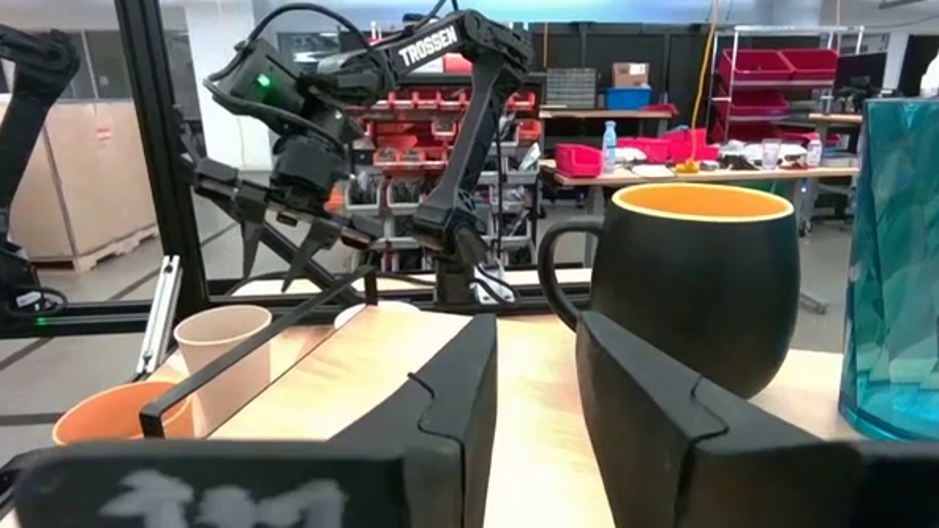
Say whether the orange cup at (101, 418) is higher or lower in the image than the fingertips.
The orange cup at (101, 418) is lower in the image.
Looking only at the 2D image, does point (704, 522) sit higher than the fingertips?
No.
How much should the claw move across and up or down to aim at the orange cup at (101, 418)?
Relative to where the gripper currently aims, the orange cup at (101, 418) lies 28.9cm to the left and 19.0cm down.
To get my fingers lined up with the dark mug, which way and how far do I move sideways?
The sideways correction needed to align the end effector with the dark mug is 8.1cm to the right.
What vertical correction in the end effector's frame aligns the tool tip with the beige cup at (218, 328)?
For the arm to point straight at the beige cup at (218, 328), its up/down shift in gripper coordinates is 18.2cm down.
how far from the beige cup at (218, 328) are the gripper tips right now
The distance from the fingertips to the beige cup at (218, 328) is 44.8cm.
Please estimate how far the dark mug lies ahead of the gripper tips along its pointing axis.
Counting only the direction the gripper points, the dark mug is ahead of the jaw tips by 11.1cm.
